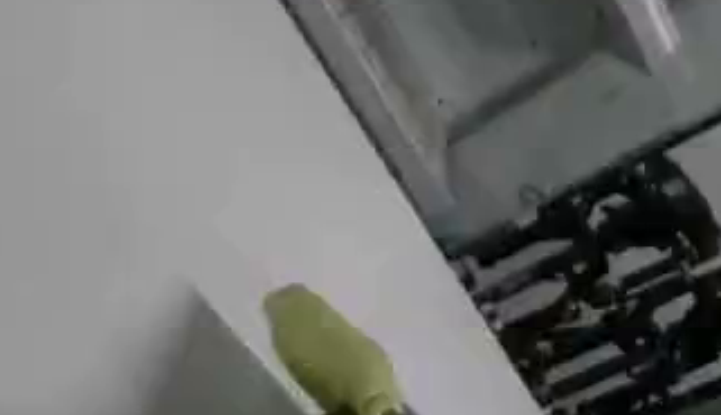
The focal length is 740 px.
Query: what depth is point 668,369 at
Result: 54.1 inches
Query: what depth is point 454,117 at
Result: 55.2 inches
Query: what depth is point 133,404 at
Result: 8.1 inches
